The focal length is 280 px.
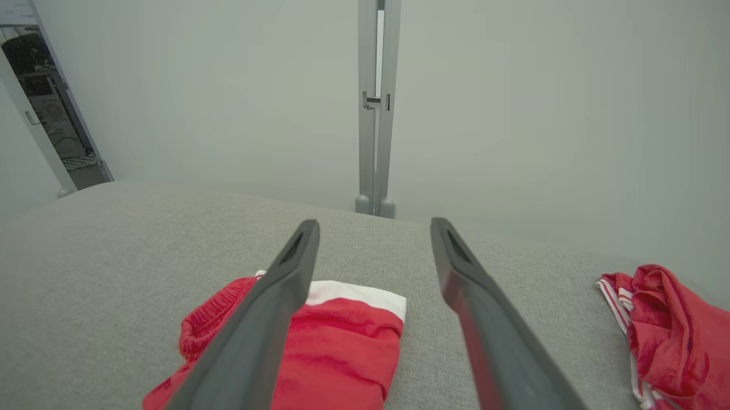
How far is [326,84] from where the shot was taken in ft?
2.091

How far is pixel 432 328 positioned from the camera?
10.64 inches

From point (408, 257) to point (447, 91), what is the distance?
1.269ft

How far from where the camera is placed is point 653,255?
620 millimetres

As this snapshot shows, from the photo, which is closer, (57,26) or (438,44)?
(438,44)

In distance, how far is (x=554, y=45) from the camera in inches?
19.22

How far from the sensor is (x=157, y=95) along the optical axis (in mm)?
780

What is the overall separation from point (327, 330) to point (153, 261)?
0.258 m

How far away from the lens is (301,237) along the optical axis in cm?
10.0

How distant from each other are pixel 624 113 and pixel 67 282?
893mm

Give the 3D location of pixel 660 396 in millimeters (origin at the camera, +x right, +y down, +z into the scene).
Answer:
(235, 152, 205)

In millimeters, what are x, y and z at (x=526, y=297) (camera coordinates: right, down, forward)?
(179, 104, 308)

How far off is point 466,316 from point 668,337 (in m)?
0.298

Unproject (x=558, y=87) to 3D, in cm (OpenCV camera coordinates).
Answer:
(36.5, -21.8, 51.9)

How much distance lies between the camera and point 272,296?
76 mm

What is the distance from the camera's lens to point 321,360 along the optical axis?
0.199m

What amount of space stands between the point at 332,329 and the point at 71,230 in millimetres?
445

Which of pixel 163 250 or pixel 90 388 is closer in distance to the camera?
pixel 90 388

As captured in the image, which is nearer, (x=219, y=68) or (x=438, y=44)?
(x=438, y=44)

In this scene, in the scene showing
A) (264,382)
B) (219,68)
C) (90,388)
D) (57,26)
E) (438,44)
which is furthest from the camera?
(57,26)

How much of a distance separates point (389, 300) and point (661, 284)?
27.9 centimetres

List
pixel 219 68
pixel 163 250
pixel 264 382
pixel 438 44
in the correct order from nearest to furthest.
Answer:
pixel 264 382, pixel 163 250, pixel 438 44, pixel 219 68

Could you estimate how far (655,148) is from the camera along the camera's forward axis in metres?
0.523
